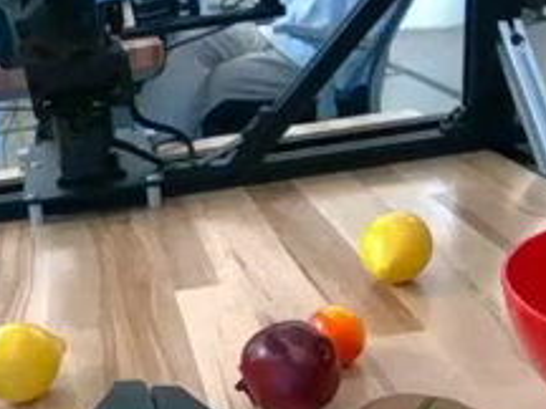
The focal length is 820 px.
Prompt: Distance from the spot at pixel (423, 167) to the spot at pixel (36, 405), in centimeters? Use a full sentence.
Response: A straight line from the spot at pixel (36, 405) to the spot at pixel (423, 167) would be 45.2 centimeters long.

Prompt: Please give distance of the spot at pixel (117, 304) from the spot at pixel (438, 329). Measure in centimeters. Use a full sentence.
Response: The vector from the spot at pixel (117, 304) to the spot at pixel (438, 329) has a length of 20.3 centimeters.

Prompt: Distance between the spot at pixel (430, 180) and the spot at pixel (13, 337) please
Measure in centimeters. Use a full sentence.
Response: The estimated distance from the spot at pixel (13, 337) to the spot at pixel (430, 180) is 41.8 centimeters.

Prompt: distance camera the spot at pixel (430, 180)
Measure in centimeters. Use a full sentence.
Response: The spot at pixel (430, 180) is at a depth of 74.1 centimeters.

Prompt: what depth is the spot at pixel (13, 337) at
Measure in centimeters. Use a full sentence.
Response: The camera is separated from the spot at pixel (13, 337) by 43.4 centimeters.

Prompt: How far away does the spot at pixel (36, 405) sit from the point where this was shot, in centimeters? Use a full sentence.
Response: Along the camera's viewing axis, the spot at pixel (36, 405) is 43.5 centimeters out.

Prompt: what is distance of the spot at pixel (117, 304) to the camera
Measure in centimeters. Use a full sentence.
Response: The spot at pixel (117, 304) appears at a camera distance of 54.9 centimeters.

